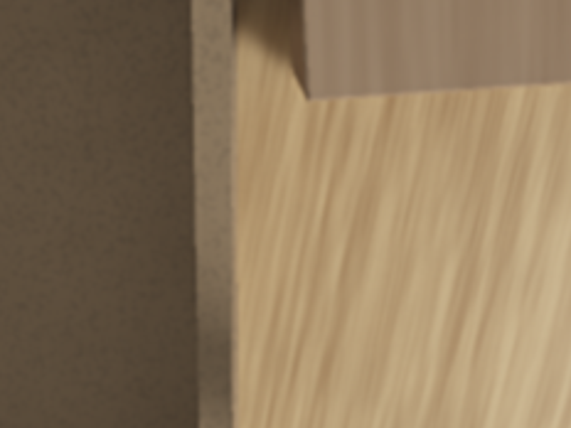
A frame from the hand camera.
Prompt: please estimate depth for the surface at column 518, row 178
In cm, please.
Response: About 19.2 centimetres.

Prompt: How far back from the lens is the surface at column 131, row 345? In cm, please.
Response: I'd say 19.7 centimetres.

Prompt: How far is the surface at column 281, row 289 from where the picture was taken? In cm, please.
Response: Maybe 19.7 centimetres.

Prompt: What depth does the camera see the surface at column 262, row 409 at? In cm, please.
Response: I'd say 20.6 centimetres.

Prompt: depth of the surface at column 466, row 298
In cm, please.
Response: 20.0 centimetres, roughly.

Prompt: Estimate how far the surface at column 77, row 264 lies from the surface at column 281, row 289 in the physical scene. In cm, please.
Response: The distance is about 4.9 centimetres.

